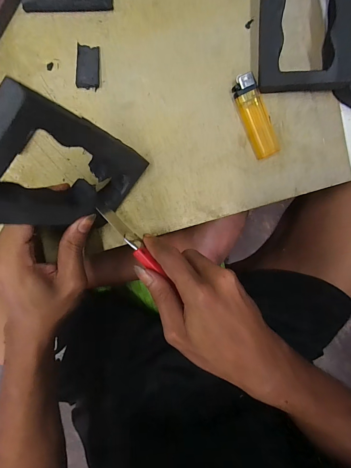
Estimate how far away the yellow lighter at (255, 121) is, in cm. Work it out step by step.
Endpoints: (238, 75), (270, 156)
Physical size ≈ 8.7 cm
Apparent size = √((270 - 238)² + (156 - 75)²) = 87 px
Focal length ≈ 280 px
Distance = focal length × physical size / apparent size = 280 × 8.7 / 87 = 28.0 cm
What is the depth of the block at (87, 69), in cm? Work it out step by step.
Endpoints: (87, 45), (87, 89)
Physical size ≈ 4.2 cm
Apparent size = 89 - 45 = 44 px
Distance = focal length × physical size / apparent size = 280 × 4.2 / 44 = 26.7 cm
